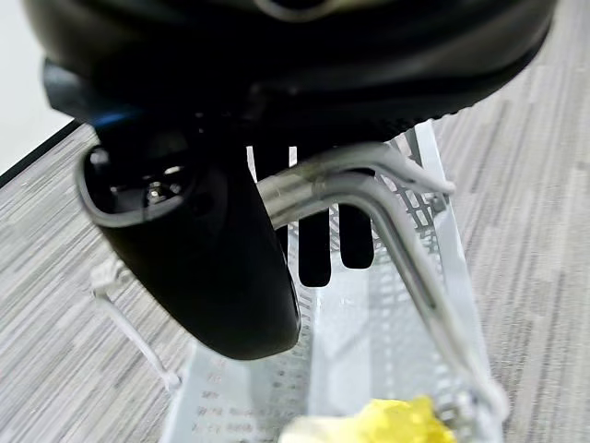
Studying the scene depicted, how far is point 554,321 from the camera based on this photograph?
54.2cm

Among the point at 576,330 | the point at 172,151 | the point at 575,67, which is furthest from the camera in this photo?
the point at 575,67

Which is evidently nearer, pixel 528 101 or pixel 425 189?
pixel 425 189

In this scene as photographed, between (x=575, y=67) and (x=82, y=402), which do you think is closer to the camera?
(x=82, y=402)

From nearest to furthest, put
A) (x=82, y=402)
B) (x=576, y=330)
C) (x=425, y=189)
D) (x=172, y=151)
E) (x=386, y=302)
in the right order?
(x=172, y=151)
(x=425, y=189)
(x=386, y=302)
(x=576, y=330)
(x=82, y=402)

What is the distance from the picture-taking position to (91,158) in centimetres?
6.5

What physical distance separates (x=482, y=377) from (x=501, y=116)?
3.293 feet

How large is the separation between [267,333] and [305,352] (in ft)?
0.93

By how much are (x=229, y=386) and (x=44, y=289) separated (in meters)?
1.10

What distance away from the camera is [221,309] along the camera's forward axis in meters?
0.08

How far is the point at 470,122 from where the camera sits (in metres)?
0.93

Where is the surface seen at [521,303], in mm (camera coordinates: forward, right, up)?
(578, 474, -151)

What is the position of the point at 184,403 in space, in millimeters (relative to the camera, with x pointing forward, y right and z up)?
(273, -107, -170)

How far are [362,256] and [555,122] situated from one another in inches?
43.14

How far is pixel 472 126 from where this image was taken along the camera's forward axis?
916 millimetres

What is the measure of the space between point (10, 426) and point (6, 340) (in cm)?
32.2

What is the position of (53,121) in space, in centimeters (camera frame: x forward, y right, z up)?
(140.8, -122.4, 55.5)

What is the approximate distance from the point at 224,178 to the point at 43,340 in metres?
1.17

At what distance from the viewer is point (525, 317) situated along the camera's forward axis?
0.56m

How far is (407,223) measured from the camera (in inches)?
3.86

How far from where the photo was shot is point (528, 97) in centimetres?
92.4

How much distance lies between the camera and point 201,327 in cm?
8.1
